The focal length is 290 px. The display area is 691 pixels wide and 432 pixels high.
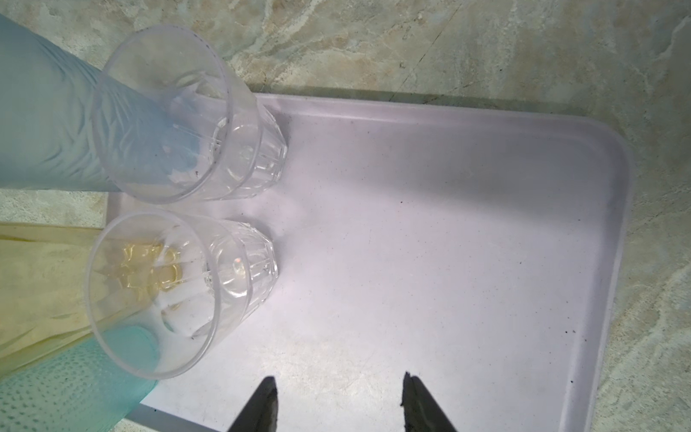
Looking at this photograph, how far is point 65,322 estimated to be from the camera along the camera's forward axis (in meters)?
0.156

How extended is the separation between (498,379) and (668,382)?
0.098 metres

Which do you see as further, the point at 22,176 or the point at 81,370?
the point at 81,370

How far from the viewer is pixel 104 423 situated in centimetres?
19.6

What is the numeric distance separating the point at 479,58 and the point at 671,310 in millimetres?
191

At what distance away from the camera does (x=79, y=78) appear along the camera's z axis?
150 mm

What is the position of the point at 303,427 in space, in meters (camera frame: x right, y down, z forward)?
(-0.034, 0.156, 0.222)

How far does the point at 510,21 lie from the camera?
0.201m

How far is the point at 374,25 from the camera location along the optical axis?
21.8 cm

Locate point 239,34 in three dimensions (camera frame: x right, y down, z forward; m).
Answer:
(-0.087, -0.138, 0.239)

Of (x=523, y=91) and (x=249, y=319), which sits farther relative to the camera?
(x=249, y=319)

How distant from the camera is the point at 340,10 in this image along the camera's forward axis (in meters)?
0.223

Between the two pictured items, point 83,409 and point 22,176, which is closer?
point 22,176

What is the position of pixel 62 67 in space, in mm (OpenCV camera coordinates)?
(-141, -69, 142)

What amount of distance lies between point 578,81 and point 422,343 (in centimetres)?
19.2

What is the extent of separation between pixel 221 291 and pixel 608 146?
0.237 metres

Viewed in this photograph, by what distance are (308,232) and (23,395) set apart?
18.5cm

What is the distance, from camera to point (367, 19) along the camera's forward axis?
0.719 feet

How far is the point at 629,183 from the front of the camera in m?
0.174

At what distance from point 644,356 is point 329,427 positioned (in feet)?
0.706

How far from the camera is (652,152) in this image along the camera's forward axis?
18.5 cm
